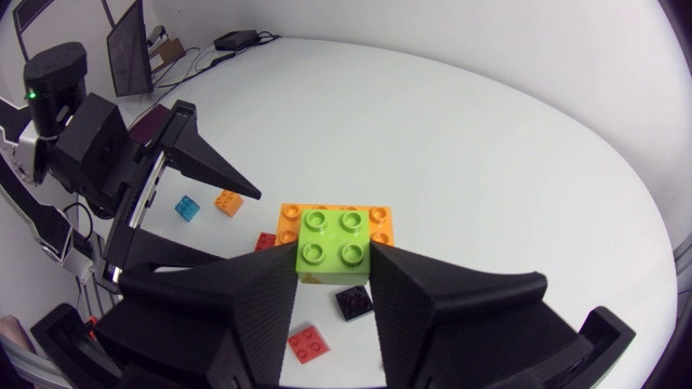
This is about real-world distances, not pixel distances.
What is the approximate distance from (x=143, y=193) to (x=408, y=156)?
0.338 meters

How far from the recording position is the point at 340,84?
0.526 m

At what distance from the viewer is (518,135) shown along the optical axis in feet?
1.176

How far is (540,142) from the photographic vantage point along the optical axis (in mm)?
341

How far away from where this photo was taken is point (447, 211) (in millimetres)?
294

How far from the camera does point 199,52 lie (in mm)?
1073

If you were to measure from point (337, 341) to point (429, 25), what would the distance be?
0.686 m

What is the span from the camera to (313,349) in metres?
0.197

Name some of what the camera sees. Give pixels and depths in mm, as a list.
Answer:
- green brick (332,240): 108 mm

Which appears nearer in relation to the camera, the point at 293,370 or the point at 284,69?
the point at 293,370

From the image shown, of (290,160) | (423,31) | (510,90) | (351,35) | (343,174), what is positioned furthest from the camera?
(351,35)

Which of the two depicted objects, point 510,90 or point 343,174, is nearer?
point 343,174

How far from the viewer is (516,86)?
1.525ft

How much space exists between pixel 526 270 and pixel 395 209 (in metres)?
0.195

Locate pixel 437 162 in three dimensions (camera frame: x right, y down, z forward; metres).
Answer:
(0.150, -0.029, 0.347)

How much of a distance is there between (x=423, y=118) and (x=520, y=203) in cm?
22.5

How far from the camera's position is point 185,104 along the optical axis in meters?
0.171

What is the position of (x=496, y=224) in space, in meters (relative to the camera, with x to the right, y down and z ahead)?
(0.208, 0.055, 0.268)
